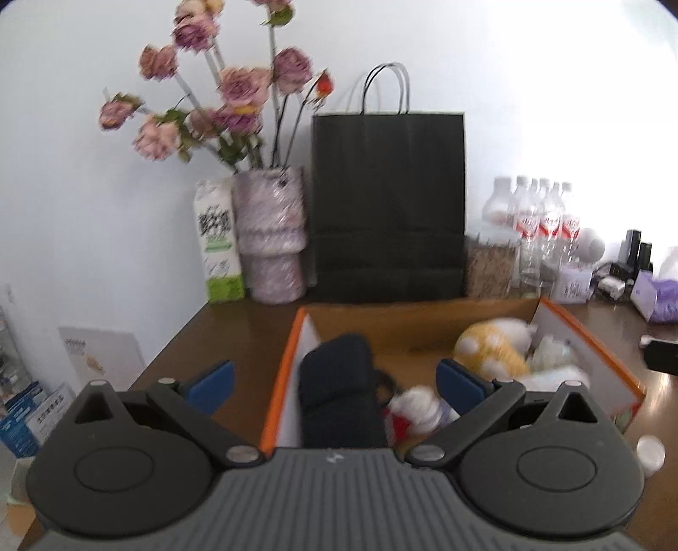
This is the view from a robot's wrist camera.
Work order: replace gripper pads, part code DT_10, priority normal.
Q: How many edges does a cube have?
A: A cube has twelve edges.
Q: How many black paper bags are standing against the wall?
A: There is one black paper bag against the wall.
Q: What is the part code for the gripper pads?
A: DT_10
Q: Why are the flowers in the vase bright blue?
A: The flowers aren't blue; they are mostly dusty pink and purple.
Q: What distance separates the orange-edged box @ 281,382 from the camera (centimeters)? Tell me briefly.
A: 25.3 cm from the camera.
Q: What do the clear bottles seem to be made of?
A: They seem to be made of clear plastic.
